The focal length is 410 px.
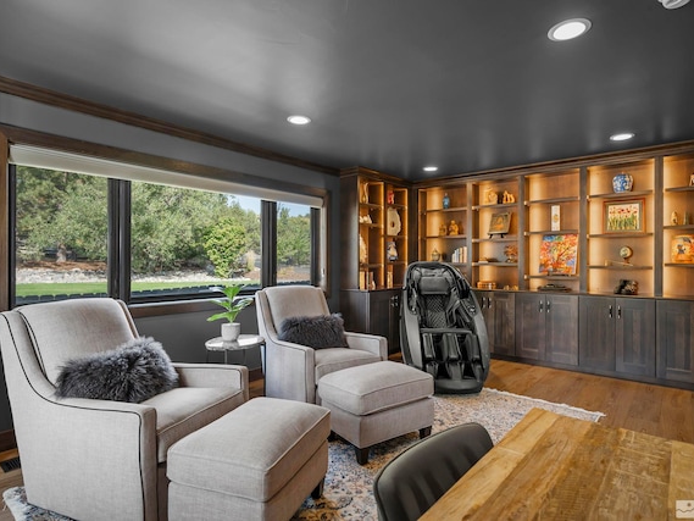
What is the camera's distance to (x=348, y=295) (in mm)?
5174

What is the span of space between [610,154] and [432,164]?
1880mm

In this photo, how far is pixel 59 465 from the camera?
1.94m

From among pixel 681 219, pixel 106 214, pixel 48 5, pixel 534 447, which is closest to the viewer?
pixel 534 447

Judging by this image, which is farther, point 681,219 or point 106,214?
point 681,219

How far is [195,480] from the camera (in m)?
1.71

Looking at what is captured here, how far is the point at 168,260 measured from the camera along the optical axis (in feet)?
12.3

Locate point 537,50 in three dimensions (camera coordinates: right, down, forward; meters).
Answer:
(1.02, -1.12, 2.19)

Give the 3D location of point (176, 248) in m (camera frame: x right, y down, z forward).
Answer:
(-1.54, -0.11, 3.81)

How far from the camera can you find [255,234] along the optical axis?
4.50 meters

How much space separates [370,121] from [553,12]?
1712 millimetres

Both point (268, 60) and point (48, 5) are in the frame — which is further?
point (268, 60)

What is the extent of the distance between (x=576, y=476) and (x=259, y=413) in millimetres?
1435

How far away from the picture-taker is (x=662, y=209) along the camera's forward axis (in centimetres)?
415

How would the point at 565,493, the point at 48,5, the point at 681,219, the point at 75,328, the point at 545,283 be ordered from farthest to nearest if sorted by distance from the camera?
the point at 545,283, the point at 681,219, the point at 75,328, the point at 48,5, the point at 565,493

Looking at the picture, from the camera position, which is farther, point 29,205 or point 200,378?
point 29,205

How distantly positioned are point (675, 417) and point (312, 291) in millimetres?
3136

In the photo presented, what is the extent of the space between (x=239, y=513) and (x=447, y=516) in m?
1.18

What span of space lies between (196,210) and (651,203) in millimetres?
4692

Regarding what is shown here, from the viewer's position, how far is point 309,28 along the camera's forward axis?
79.4 inches

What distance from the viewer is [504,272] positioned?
5510 mm

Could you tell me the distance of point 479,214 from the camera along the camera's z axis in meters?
5.65

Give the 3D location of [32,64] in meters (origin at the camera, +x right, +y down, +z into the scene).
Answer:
(-1.83, -1.14, 2.48)
